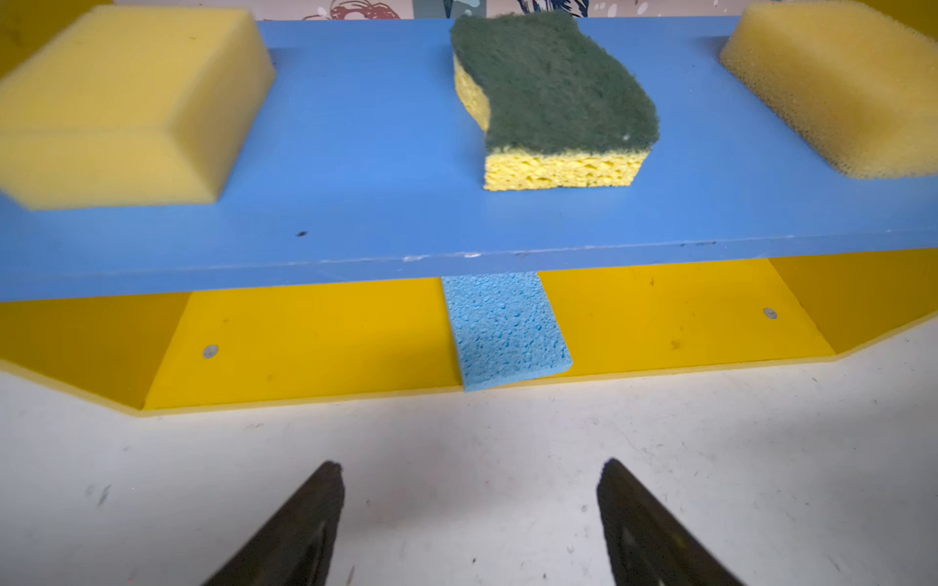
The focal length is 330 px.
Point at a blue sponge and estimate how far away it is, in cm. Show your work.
Location: (506, 330)
Edges: (453, 335), (554, 315)
Span in the image = √((554 − 453)² + (335 − 315)²) = 103 px
Real span ≈ 7.4 cm
Distance from the camera = focal length × real span / span in the image = 330 × 7.4 / 103 = 23.7 cm
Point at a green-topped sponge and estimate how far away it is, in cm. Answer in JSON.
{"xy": [562, 108], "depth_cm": 12.9}
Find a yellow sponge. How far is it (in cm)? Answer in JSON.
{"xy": [838, 68], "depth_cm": 14.3}
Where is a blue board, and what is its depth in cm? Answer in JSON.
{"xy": [359, 167], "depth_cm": 14.3}
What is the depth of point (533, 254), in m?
0.12
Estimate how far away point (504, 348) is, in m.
0.23
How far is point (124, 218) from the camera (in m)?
0.12
